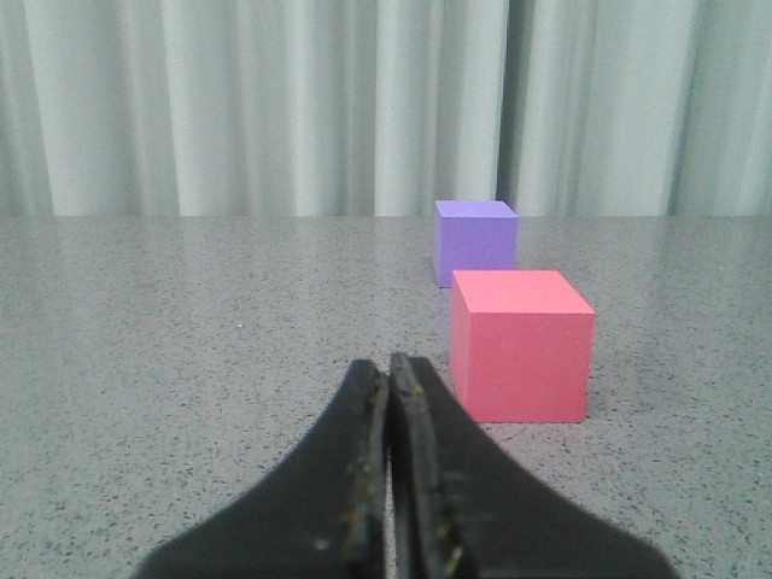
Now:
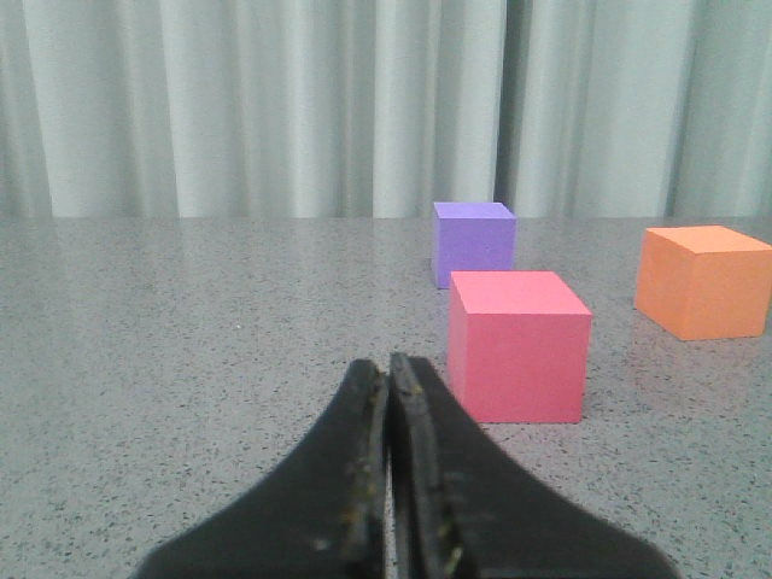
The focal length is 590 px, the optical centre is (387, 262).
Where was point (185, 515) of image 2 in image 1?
[186, 515]
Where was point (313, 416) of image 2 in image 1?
[314, 416]
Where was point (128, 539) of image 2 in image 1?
[129, 539]
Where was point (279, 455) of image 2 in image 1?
[280, 454]
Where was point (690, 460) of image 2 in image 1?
[694, 459]
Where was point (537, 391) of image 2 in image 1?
[540, 390]
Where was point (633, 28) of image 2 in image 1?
[636, 27]
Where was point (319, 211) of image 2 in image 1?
[320, 210]
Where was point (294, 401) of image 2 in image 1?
[296, 400]
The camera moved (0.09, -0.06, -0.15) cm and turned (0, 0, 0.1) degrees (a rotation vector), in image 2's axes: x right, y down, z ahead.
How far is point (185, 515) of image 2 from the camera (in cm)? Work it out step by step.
In image 1: (186, 515)
Lens distortion: small
With the camera's turn undone = (186, 515) rotated by (0, 0, -0.1) degrees = (186, 515)
Parallax in x = 186 - 185 = 1 px, too small to triangulate
Depth ~ 23.8 cm
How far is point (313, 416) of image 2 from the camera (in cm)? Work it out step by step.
In image 1: (314, 416)
Lens distortion: small
With the camera's turn undone = (314, 416) rotated by (0, 0, -0.1) degrees = (314, 416)
Parallax in x = 314 - 313 = 1 px, too small to triangulate
Depth ~ 30.5 cm
